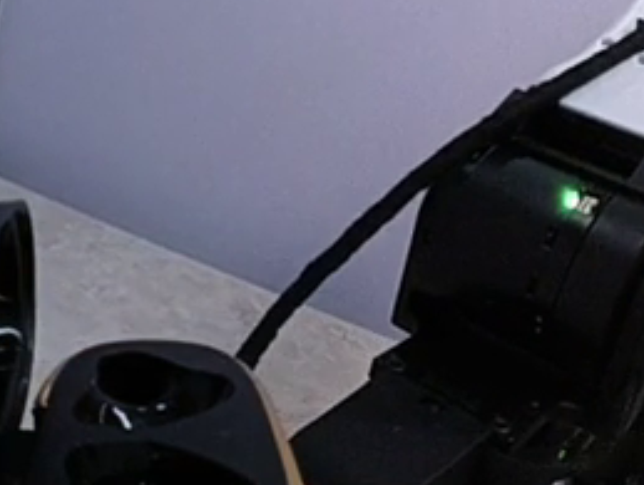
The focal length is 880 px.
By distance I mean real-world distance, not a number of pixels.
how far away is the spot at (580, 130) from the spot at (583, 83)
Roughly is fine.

About 20 mm.

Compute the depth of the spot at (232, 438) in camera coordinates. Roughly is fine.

It's about 79 mm away.

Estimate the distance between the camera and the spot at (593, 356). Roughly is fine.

Somewhere near 240 mm.

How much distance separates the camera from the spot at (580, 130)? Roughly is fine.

It's about 263 mm away.

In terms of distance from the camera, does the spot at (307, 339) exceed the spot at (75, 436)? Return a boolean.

True

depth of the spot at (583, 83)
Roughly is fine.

Approximately 274 mm.

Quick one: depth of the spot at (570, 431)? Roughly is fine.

Somewhere near 251 mm.

